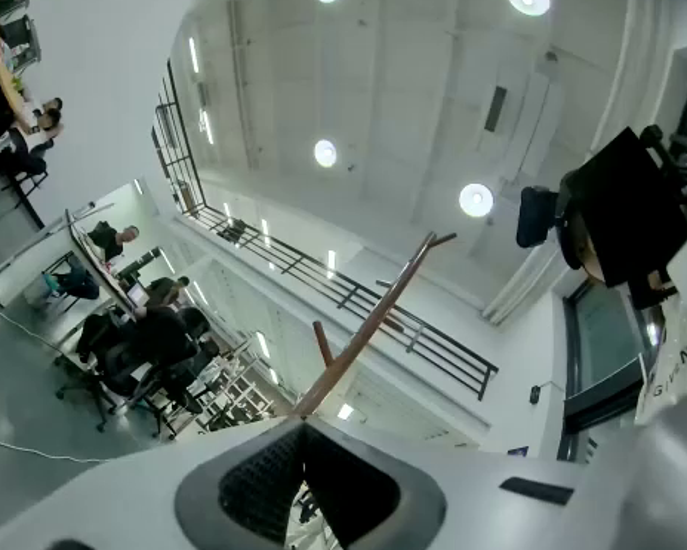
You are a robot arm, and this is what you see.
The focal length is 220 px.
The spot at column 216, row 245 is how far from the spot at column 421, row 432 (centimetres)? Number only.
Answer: 578.7
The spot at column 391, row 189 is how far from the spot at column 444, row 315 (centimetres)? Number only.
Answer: 299.6
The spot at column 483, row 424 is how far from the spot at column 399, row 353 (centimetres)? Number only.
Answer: 163.6
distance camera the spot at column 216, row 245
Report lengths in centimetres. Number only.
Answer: 480.9
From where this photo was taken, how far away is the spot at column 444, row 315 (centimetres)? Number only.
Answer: 423.8
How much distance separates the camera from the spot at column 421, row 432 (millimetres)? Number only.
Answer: 3254
